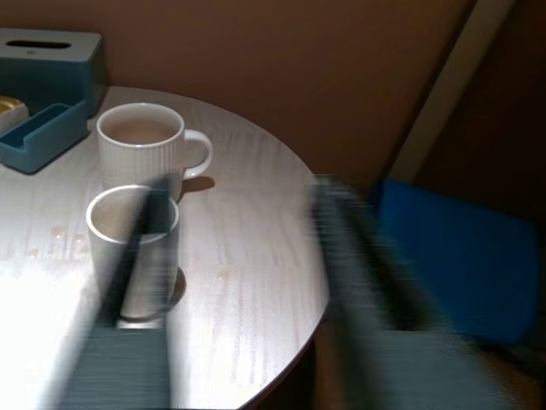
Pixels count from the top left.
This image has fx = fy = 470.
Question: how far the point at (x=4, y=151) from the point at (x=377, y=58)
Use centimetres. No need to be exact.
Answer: 60 centimetres.

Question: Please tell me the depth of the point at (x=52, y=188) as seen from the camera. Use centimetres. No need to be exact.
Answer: 53 centimetres.

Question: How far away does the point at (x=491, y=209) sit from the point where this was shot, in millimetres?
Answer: 941 millimetres.

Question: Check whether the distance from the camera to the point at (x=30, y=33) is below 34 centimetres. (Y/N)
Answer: N.

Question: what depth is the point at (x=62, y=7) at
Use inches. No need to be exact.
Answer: 26 inches.

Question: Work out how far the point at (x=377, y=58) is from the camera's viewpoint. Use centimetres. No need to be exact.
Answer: 80 centimetres.

